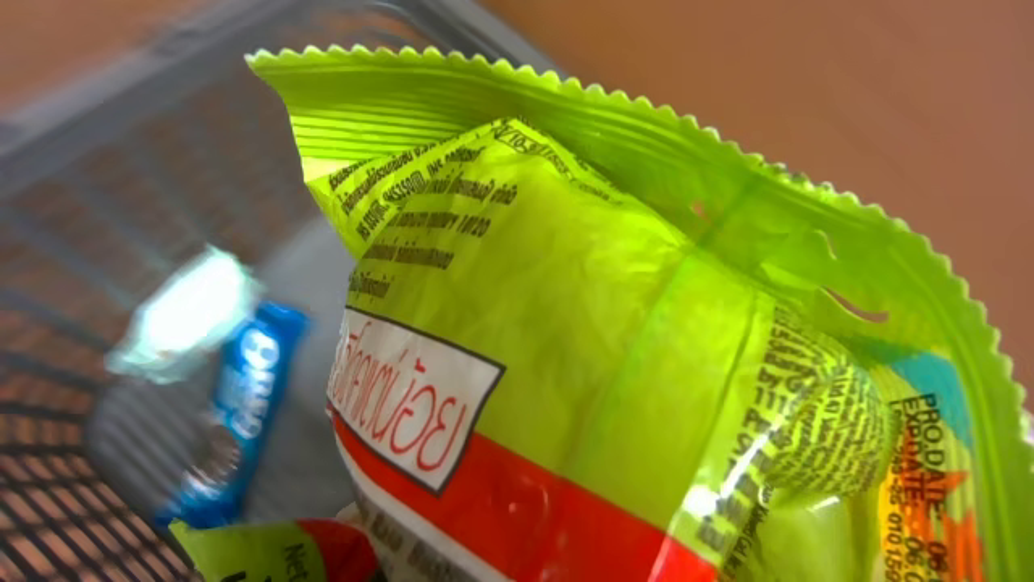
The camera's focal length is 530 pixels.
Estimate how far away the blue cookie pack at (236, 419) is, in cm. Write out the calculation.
Actual size ≈ 5.1 cm
Endpoints: (211, 410), (269, 432)
Size in the image = √((269 − 211)² + (432 − 410)²) = 62 px
Distance = focal length × actual size / size in the image = 530 × 5.1 / 62 = 43.6 cm
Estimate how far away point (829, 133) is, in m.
0.544
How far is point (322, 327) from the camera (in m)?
0.502
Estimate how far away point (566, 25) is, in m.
0.676
